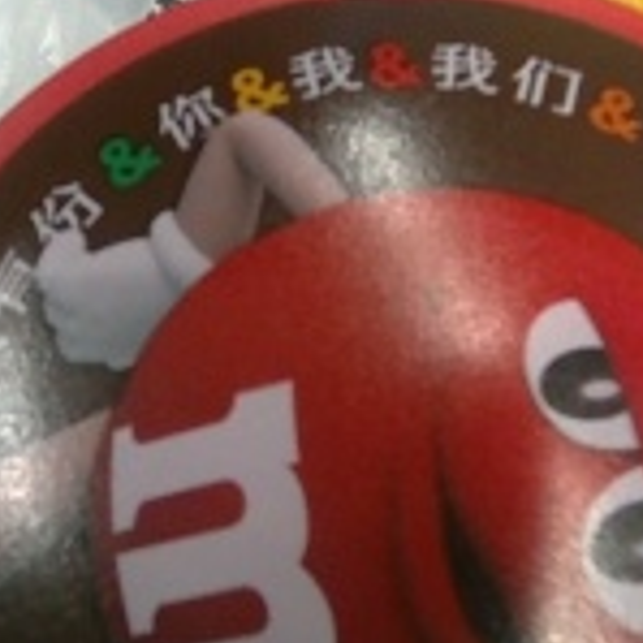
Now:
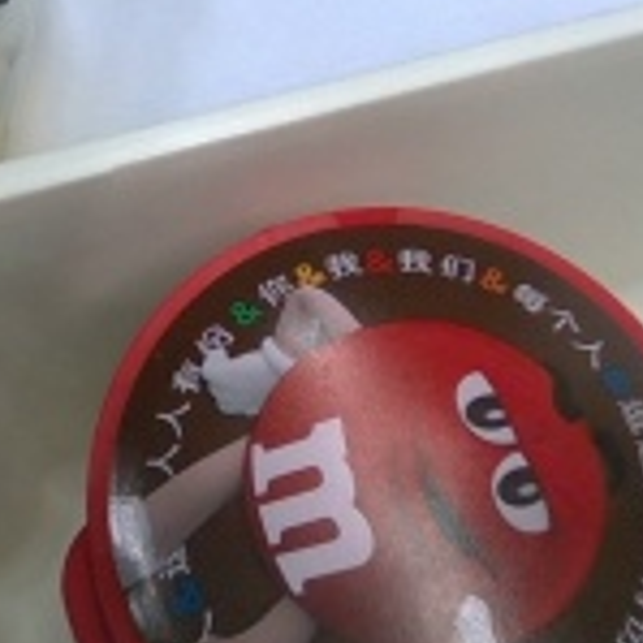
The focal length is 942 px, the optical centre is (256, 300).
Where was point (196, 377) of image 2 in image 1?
moved
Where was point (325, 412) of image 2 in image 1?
moved
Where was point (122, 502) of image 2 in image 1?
moved
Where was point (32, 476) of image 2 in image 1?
out of view
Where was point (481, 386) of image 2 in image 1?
moved
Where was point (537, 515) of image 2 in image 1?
moved
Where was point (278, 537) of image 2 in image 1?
moved
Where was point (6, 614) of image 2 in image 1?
out of view
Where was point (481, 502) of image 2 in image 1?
moved
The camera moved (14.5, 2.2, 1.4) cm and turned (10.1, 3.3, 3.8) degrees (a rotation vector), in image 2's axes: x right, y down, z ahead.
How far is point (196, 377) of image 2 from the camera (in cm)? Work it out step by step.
Same point in image 1: it moved, so can't triangulate
Depth ≈ 9.6 cm
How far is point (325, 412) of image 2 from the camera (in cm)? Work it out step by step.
Same point in image 1: it moved, so can't triangulate
Depth ≈ 9.4 cm
